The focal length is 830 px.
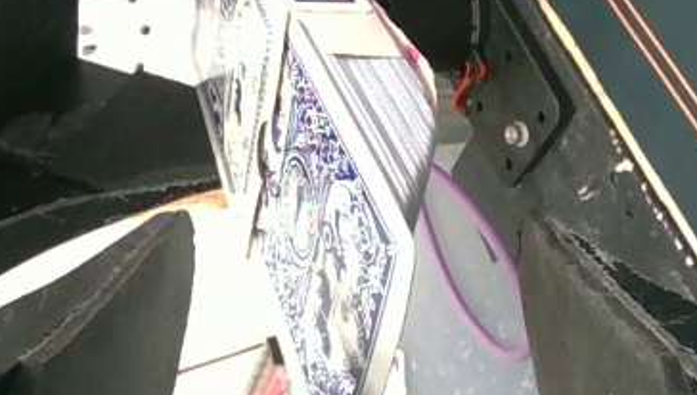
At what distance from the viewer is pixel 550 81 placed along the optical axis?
0.410m

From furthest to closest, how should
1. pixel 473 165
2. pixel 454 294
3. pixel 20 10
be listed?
pixel 454 294
pixel 473 165
pixel 20 10

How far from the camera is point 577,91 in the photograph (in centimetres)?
40.0

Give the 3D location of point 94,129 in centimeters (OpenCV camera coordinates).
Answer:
(-6.6, -1.8, 21.8)

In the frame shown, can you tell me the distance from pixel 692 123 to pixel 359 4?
229 millimetres

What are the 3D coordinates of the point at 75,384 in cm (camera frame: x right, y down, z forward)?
(-2.9, 1.9, 8.9)

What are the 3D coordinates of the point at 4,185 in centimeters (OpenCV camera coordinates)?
(-8.2, -0.3, 20.0)

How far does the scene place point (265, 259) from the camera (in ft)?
0.605

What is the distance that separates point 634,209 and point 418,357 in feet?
0.814

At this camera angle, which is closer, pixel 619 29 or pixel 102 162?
pixel 102 162

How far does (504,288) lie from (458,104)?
0.356 ft

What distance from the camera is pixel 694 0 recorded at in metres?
0.327

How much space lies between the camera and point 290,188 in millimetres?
165

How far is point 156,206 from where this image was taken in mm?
213

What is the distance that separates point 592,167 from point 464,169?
11.2 cm

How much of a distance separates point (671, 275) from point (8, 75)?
10.99 inches

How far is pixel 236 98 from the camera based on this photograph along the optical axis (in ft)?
0.625

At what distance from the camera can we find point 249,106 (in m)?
0.182

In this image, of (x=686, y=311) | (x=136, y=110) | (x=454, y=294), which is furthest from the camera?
(x=454, y=294)

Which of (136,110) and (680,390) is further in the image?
(136,110)

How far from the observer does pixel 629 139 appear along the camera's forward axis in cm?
37.4

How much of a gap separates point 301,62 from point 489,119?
1.070 feet

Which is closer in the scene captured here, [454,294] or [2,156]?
[2,156]
